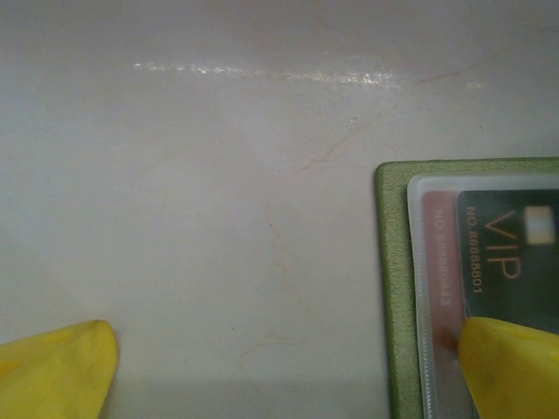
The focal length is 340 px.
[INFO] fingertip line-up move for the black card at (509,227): Right 6.6 cm, then up 2.4 cm.
